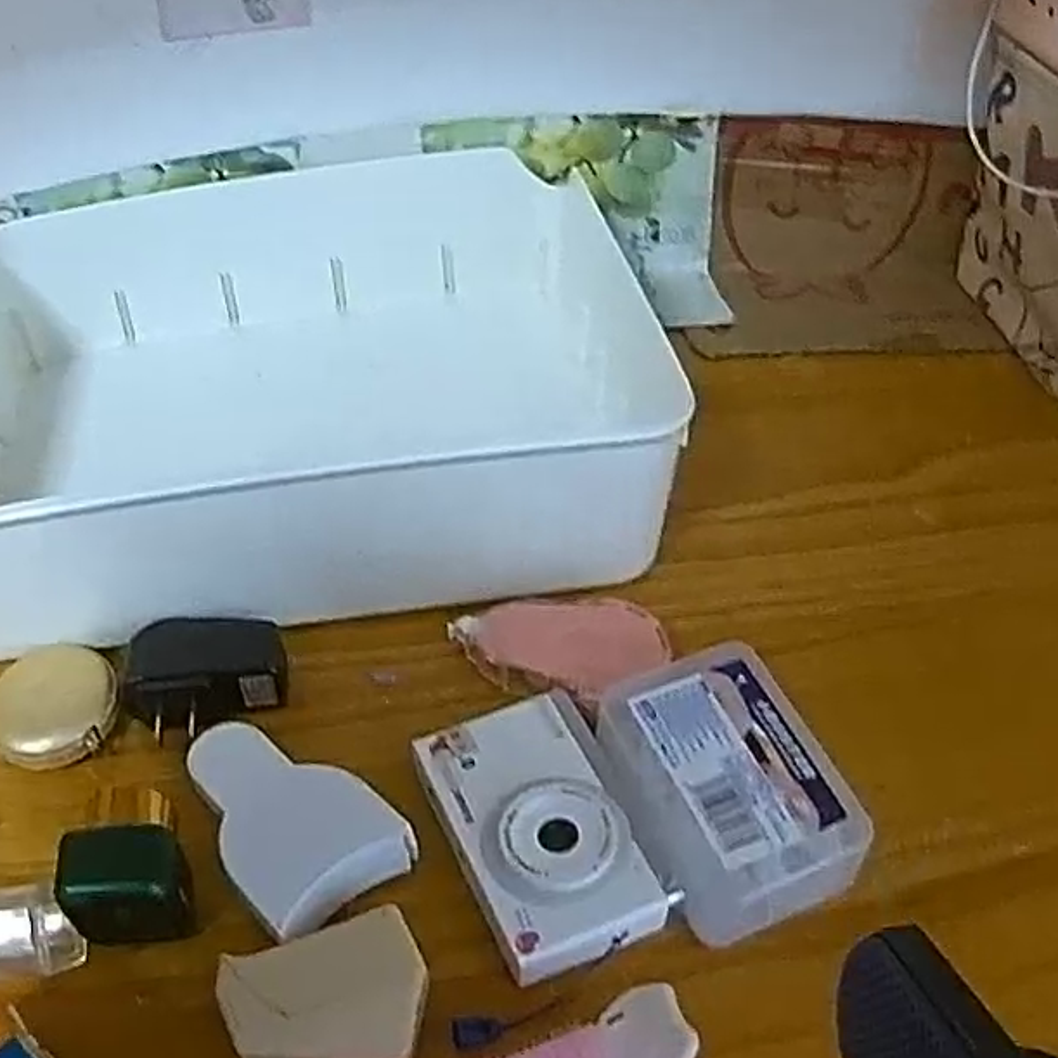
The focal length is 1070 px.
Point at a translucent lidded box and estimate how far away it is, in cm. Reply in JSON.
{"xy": [735, 806], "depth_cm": 31.3}
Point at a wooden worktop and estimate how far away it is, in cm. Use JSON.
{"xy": [989, 622], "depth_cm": 39.3}
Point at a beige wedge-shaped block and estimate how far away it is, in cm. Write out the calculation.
Position in the image: (322, 1012)
Edges: (231, 1039), (428, 978)
Size in the image = √((428 − 231)² + (1039 − 978)²) = 206 px
Physical size ≈ 5.9 cm
Depth = focal length × physical size ÷ size in the image = 1070 × 5.9 ÷ 206 = 30.6 cm
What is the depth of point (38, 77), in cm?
46.1
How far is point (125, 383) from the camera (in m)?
0.550
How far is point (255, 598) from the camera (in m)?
0.402
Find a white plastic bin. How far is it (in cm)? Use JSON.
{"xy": [270, 542], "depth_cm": 38.0}
